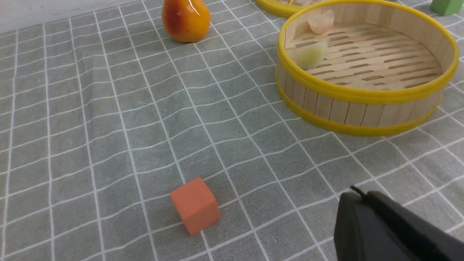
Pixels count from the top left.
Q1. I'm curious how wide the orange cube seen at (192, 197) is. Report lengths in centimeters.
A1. ~3.7 cm

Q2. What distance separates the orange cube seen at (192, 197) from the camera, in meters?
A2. ~0.317 m

